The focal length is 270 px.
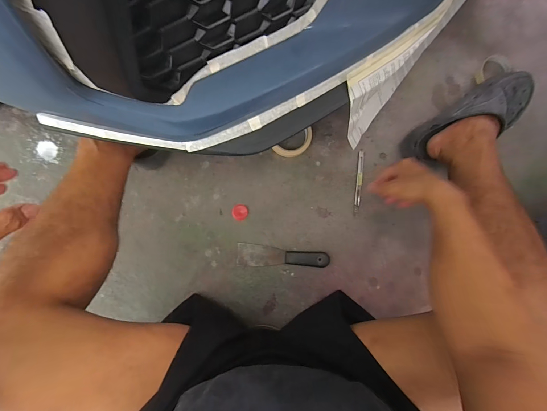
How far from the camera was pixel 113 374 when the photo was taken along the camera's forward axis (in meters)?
0.34

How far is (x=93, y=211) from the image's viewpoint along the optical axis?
0.41 metres

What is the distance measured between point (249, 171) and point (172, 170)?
17.0cm

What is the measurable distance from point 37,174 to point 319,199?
611 mm

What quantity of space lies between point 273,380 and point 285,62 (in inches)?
16.43

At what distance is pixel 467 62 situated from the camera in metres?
0.64

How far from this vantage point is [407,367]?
1.238 feet

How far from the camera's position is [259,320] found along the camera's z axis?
0.58 meters

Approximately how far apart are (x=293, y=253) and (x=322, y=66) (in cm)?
36.8

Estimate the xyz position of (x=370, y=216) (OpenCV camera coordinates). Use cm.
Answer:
(22.2, 2.5, 60.5)

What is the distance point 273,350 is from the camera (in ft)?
1.46

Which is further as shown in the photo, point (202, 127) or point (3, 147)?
point (3, 147)

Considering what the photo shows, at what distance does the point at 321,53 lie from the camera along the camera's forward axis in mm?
366

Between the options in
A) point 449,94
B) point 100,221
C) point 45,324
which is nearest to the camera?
point 45,324

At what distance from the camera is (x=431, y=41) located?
22.01 inches

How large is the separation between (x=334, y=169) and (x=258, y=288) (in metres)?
0.32

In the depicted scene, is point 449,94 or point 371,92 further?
point 449,94

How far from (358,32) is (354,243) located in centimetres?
40.5

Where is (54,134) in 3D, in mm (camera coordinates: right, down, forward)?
(-468, -151, 566)

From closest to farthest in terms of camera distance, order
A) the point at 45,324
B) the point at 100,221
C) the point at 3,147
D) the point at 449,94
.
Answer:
the point at 45,324 < the point at 100,221 < the point at 3,147 < the point at 449,94

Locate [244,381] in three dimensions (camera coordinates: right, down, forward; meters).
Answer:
(-0.036, 0.217, 0.327)

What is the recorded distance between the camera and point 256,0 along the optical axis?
0.966ft
